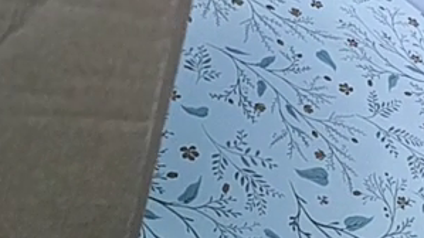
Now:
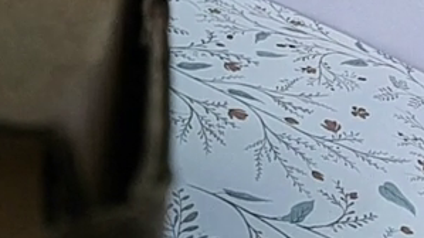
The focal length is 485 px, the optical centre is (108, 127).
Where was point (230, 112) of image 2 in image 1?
[233, 0]
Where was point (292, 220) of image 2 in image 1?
[261, 66]
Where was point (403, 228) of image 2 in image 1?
[325, 77]
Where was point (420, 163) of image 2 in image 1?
[348, 40]
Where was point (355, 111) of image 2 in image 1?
[313, 3]
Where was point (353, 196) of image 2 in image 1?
[299, 55]
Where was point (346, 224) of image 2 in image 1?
[291, 71]
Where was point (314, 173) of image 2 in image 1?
[278, 40]
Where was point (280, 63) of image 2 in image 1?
out of view
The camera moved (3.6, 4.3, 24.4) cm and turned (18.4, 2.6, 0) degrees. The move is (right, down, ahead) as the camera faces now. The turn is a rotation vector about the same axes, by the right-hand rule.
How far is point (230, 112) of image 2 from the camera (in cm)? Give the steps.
Same point in image 1: (233, 0)
Lens distortion: too large to triangulate
Depth by eye ≈ 35.3 cm
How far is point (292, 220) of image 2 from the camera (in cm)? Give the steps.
Same point in image 1: (261, 66)
Lens distortion: too large to triangulate
Depth by eye ≈ 26.4 cm
